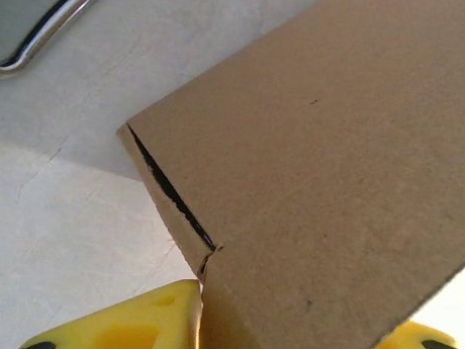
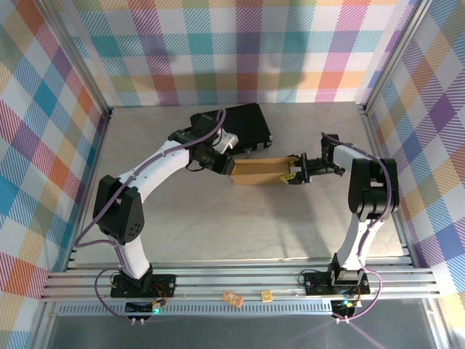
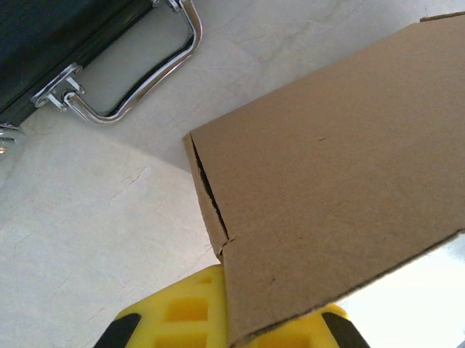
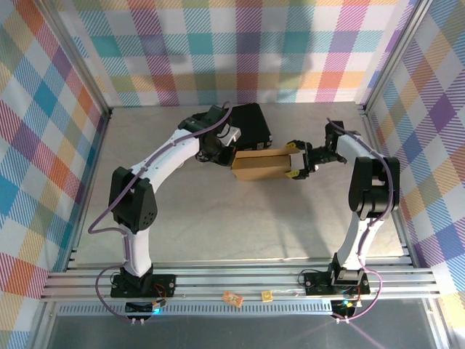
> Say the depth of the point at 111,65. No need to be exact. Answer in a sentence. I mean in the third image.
I'd say 199 millimetres.
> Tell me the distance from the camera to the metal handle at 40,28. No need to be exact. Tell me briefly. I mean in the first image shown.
Somewhere near 192 millimetres.
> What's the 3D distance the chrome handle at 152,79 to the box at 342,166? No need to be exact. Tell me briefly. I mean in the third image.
Just about 153 millimetres.
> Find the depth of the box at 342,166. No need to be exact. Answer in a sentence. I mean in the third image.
That's 93 millimetres.
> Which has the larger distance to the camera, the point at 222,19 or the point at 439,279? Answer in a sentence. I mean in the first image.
The point at 222,19 lies farther out.
